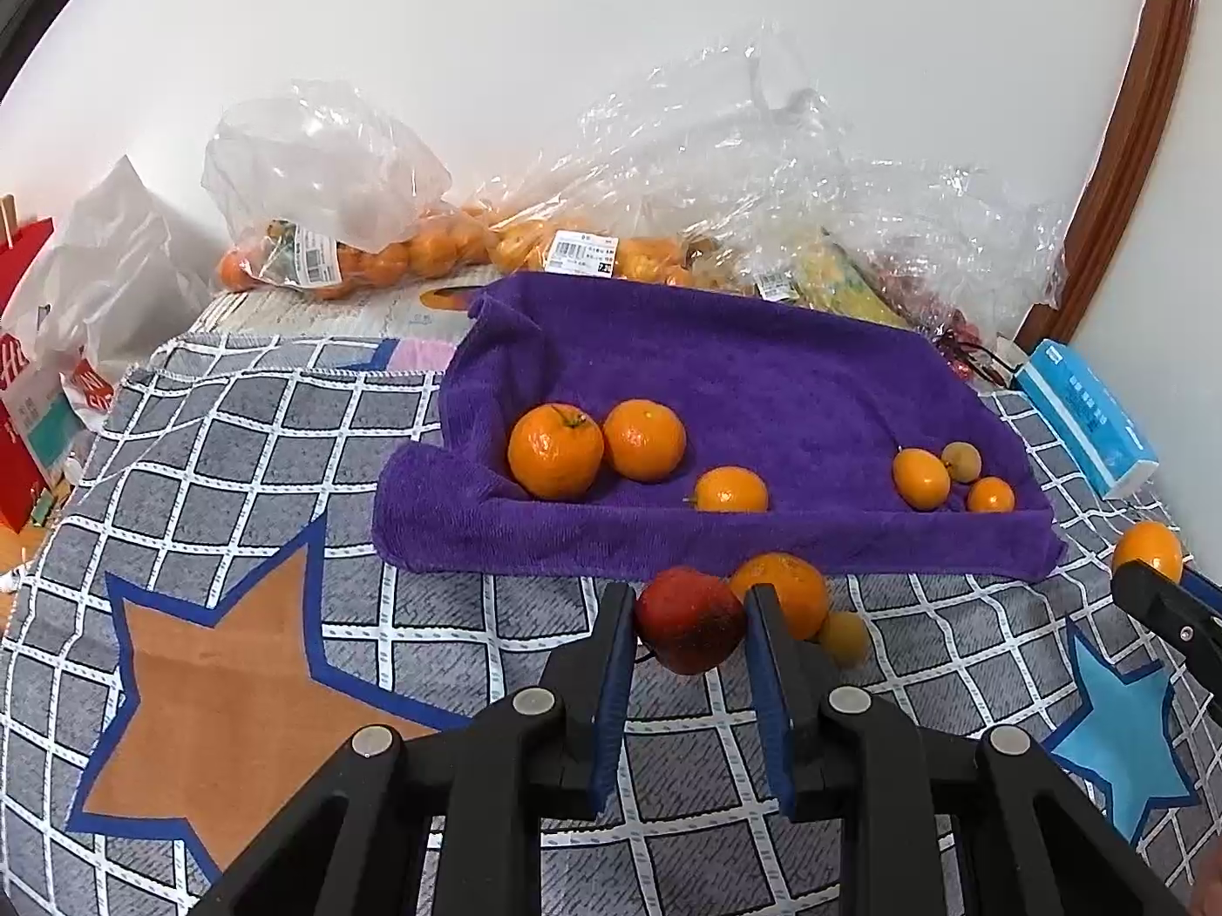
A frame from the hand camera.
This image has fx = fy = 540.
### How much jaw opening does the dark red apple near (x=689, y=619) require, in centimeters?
About 2.2 centimeters.

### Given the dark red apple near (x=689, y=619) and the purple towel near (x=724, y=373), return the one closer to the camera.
The dark red apple.

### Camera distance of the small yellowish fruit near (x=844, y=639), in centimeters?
About 20.7 centimeters.

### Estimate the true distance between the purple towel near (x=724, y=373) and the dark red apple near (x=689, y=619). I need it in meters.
About 0.262 meters.

